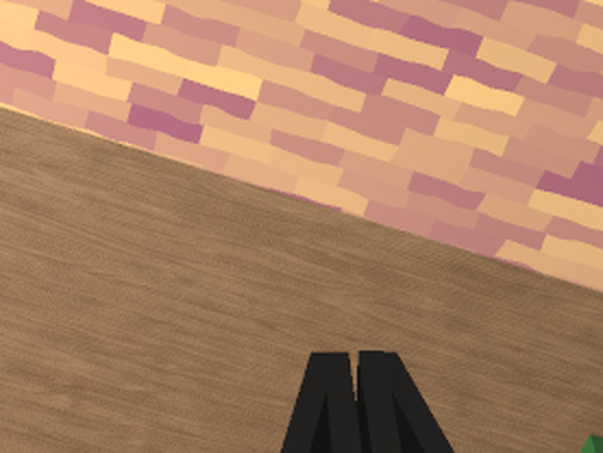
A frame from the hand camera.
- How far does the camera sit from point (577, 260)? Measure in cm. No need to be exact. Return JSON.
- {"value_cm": 62}
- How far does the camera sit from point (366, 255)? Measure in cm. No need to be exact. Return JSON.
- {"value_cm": 173}
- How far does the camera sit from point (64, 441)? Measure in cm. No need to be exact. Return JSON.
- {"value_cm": 195}
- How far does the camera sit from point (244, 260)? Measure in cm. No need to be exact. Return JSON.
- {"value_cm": 174}
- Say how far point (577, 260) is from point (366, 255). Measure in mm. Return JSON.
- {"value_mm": 1115}
